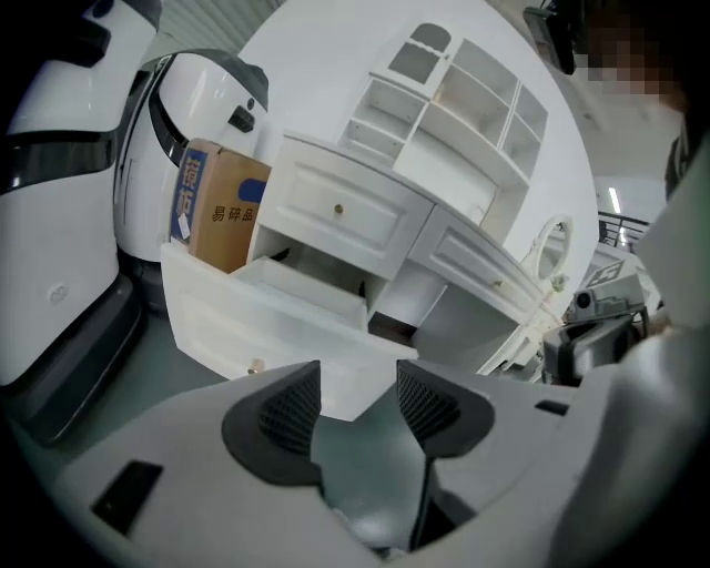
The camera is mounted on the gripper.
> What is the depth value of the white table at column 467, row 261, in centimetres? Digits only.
39.6
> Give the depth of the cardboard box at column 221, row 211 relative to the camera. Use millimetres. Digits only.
352
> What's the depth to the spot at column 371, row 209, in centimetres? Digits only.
35.8
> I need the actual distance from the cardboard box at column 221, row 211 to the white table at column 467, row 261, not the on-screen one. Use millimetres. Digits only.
662
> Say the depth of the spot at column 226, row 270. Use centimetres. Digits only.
47.5
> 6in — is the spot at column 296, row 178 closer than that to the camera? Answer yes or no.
No
